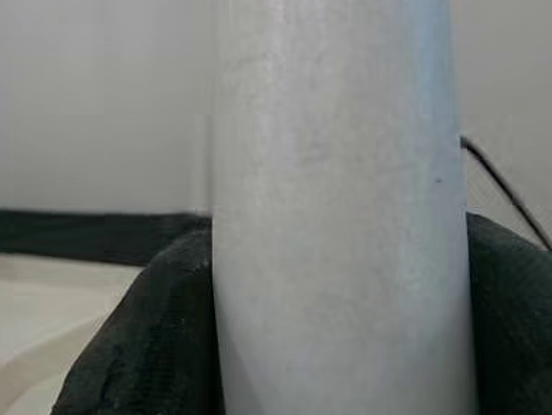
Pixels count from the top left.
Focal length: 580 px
[request] In three-dimensional space, how far apart are pixel 549,339 and the leg at 336,197? Report lengths in centimetres.
[reply] The distance of pixel 549,339 from the leg at 336,197 is about 2.8 cm.
[request] Based on this photo, what's the distance between pixel 419,50 and pixel 232,329? Report lengths in centimetres.
[reply] distance from pixel 419,50 to pixel 232,329 is roughly 4.3 cm
[request] please estimate depth for the leg at 336,197
Report lengths in centimetres.
[reply] From the lens, the leg at 336,197 is about 7.0 cm away.
[request] Give the depth of pixel 173,339 relative to the camera. Report lengths in centimetres.
[reply] The depth of pixel 173,339 is 6.9 cm.
[request] How far is pixel 256,182 from me, looking through this camera? Report lengths in centimetres.
[reply] The photo places pixel 256,182 at a depth of 7.3 cm.
